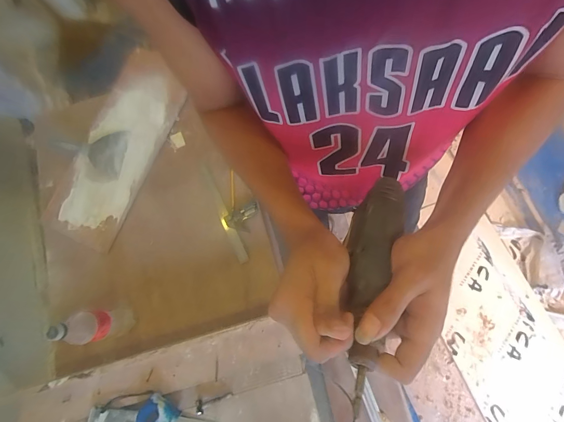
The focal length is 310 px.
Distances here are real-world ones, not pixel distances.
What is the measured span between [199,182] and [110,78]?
144.5cm

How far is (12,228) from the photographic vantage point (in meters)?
1.413

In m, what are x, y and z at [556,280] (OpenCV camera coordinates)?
(1.177, 0.297, 1.332)

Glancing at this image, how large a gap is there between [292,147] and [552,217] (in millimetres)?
1738

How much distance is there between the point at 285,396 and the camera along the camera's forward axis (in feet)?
2.378

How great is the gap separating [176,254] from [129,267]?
0.127m

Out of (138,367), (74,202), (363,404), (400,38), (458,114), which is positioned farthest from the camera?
(363,404)

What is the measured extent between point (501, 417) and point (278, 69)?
5.267ft

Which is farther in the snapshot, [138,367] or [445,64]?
[138,367]

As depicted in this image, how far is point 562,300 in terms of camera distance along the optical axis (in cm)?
134.7

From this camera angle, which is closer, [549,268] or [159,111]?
[159,111]

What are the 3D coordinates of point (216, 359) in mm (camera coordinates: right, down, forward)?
(-153, 350, 731)

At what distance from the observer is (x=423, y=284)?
25.4 cm

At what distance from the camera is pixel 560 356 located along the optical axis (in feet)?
4.133

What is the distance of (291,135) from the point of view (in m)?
0.346

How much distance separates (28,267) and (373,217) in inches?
71.04

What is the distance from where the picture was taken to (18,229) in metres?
1.460

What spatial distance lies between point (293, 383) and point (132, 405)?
37.8cm

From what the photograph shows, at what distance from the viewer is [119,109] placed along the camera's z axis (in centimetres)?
90.1

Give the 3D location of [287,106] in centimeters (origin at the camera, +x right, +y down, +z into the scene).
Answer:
(0.5, -10.0, 29.7)

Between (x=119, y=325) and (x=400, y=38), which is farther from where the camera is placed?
(x=119, y=325)

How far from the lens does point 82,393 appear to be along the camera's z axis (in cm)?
71.6

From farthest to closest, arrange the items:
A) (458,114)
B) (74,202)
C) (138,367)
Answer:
1. (74,202)
2. (138,367)
3. (458,114)
